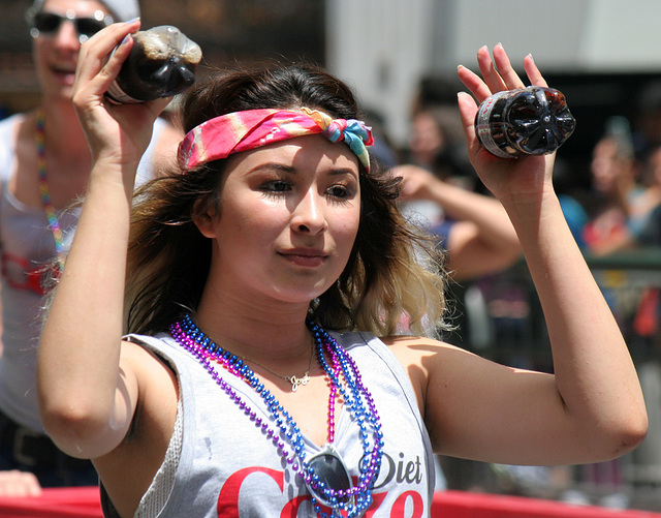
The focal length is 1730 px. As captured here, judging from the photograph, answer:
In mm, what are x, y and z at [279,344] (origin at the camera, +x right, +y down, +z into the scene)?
(-125, 209, 4211)

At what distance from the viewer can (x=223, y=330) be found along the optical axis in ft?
13.6

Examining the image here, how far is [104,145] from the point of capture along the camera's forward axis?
3443 mm

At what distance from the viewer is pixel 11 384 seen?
19.9ft

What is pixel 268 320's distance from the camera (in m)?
4.16

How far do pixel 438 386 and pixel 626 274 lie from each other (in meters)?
6.25

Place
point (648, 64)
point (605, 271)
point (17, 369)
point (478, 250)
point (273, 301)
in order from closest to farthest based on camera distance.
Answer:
point (273, 301) → point (17, 369) → point (478, 250) → point (605, 271) → point (648, 64)

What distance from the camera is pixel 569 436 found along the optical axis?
13.1ft

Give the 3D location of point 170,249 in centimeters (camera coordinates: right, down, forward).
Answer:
(-41, -2, 446)

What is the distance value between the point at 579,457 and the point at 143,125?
1312mm

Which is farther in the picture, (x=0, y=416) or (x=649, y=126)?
(x=649, y=126)

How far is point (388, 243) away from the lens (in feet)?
15.5

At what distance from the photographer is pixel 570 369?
12.9ft

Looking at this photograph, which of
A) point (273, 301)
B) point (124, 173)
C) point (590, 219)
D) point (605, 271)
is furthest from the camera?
point (590, 219)

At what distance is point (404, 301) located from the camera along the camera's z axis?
15.7 ft

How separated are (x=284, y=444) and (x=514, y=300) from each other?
6.78 m

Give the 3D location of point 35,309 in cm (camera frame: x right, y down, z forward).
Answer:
(-103, 18, 603)

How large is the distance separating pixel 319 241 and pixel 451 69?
1748 centimetres

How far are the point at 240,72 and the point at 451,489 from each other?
5723mm

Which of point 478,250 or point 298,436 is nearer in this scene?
point 298,436

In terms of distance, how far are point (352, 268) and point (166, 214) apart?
652 mm

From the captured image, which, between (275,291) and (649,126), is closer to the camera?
(275,291)

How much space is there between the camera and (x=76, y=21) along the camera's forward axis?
6.35 m
